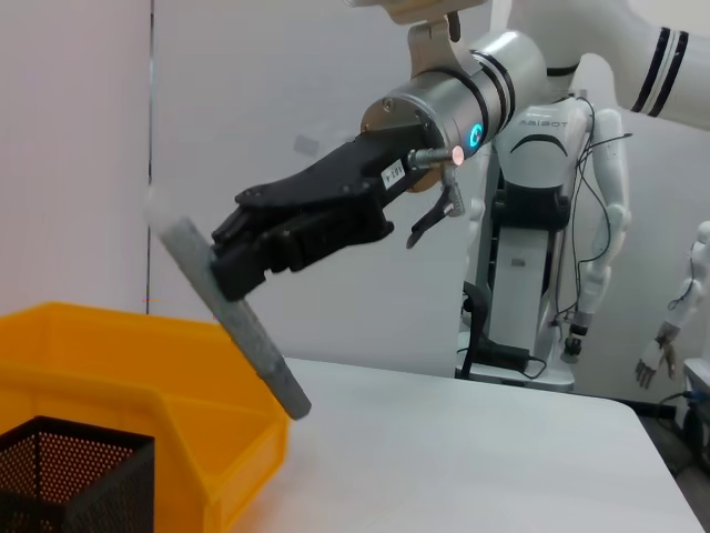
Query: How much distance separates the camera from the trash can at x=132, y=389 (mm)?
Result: 386 mm
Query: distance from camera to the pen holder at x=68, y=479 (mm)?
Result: 363 mm
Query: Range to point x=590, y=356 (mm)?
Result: 2767 mm
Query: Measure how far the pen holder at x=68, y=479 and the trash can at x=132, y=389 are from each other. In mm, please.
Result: 56 mm
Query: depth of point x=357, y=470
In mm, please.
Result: 563 mm
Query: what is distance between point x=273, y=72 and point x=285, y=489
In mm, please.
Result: 493 mm
